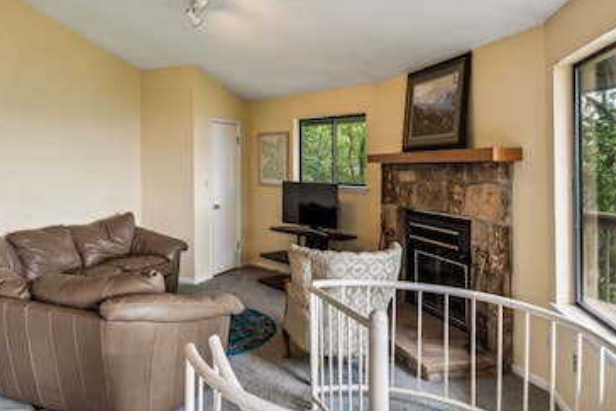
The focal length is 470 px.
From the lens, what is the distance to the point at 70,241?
471 centimetres

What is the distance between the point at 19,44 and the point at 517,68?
14.5 ft

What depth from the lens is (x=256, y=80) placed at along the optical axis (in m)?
5.46

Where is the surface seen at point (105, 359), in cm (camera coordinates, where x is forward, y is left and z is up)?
(238, 101, -76)

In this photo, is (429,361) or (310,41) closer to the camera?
(429,361)

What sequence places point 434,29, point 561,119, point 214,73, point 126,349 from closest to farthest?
point 126,349 → point 561,119 → point 434,29 → point 214,73

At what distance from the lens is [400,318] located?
399cm

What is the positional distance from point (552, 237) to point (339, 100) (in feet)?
9.97

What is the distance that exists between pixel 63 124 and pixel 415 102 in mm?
3636

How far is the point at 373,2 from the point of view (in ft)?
10.0

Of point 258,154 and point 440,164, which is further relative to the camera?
point 258,154

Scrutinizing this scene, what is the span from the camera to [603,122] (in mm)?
2536

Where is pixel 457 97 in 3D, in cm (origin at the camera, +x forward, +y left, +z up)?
(368, -117, 86)

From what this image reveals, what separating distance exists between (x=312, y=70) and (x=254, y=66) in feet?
2.17

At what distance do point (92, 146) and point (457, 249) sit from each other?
4.00 m

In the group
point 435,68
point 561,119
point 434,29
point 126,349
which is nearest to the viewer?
point 126,349

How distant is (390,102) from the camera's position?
4712 millimetres

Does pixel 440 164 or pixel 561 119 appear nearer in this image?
pixel 561 119

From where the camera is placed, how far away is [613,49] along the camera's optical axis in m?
2.38

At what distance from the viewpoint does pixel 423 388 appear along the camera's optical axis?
307 centimetres

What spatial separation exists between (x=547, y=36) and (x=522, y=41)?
0.71ft

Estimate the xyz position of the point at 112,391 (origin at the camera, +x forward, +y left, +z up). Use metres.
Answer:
(2.44, 0.99, -0.93)

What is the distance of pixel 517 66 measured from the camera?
3.12 meters
